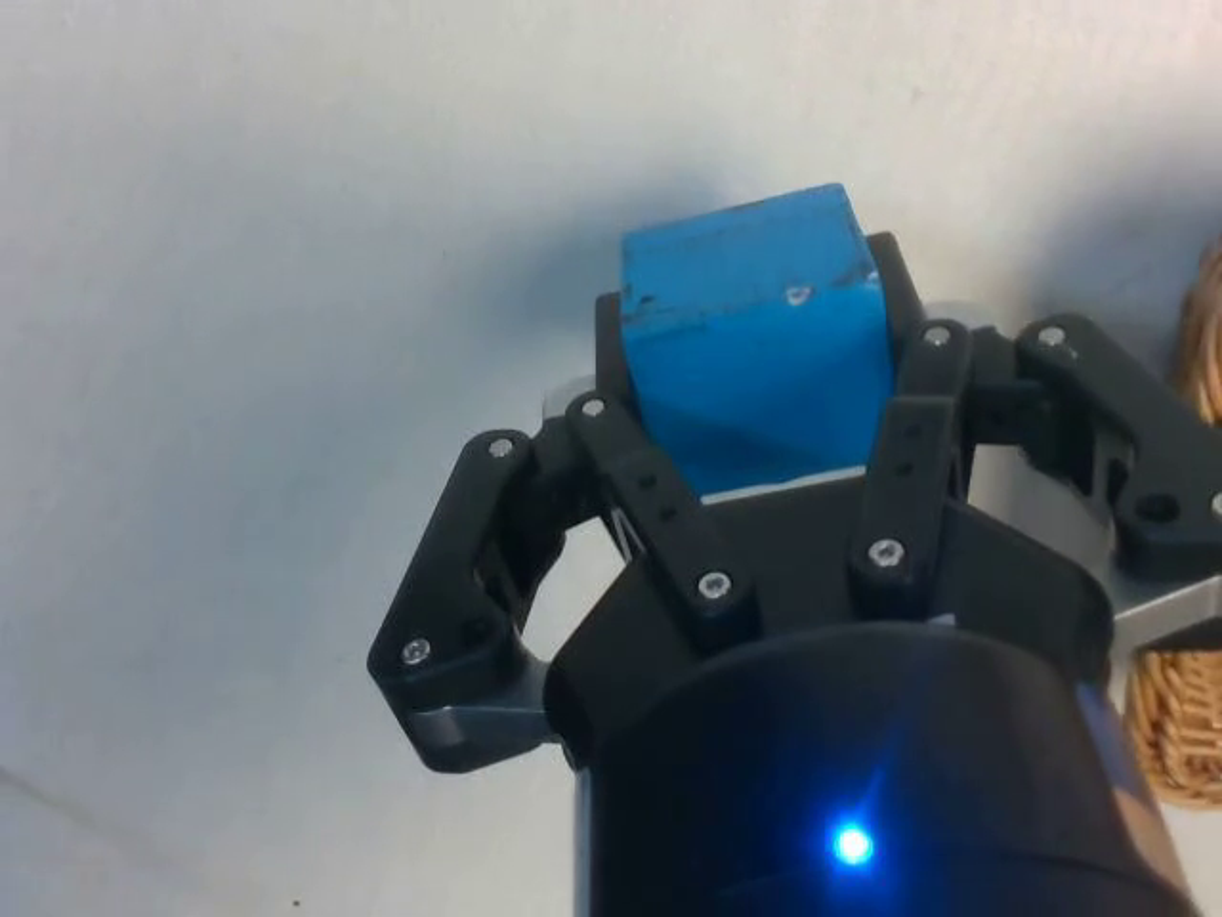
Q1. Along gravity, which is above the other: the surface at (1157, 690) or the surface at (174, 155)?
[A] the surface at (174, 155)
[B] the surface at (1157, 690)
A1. B

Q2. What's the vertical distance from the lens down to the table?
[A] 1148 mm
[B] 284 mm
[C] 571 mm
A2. B

